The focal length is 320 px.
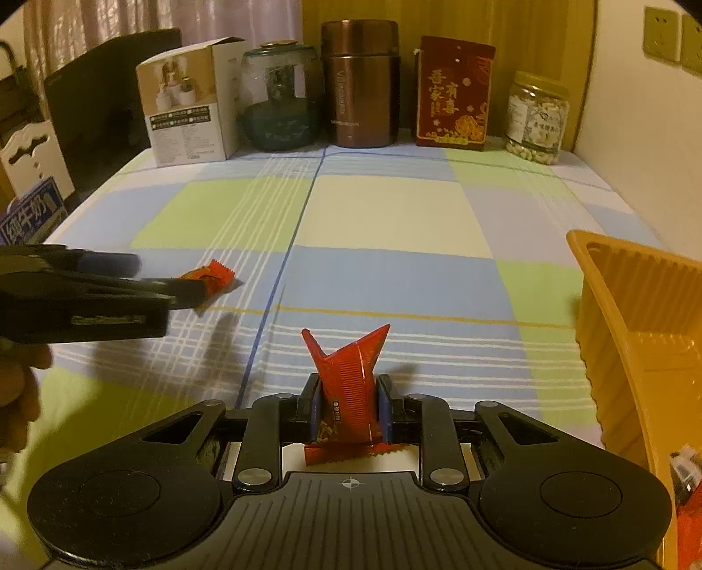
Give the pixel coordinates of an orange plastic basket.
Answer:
(636, 315)

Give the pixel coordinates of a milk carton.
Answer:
(30, 215)

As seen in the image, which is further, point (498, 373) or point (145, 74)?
point (145, 74)

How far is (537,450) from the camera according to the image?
60mm

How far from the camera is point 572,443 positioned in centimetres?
6.0

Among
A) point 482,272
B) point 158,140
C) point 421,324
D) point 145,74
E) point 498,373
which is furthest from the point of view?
point 158,140

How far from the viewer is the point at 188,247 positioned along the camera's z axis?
28.0 cm

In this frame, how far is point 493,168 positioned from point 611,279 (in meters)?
0.274

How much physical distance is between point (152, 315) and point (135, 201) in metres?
0.328

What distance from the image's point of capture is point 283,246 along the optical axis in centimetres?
27.5

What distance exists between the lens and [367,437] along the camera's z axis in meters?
0.120

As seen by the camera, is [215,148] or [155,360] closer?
[155,360]

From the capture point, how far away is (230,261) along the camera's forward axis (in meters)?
0.263

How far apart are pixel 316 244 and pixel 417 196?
5.12 inches

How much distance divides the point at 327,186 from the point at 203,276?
18.6 cm

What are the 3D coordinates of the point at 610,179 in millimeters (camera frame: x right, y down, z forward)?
(433, -206, 386)

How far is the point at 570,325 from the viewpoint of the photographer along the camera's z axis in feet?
0.657

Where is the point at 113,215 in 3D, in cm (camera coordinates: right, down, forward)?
(-30.7, -11.6, 33.9)

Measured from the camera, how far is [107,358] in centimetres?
19.1
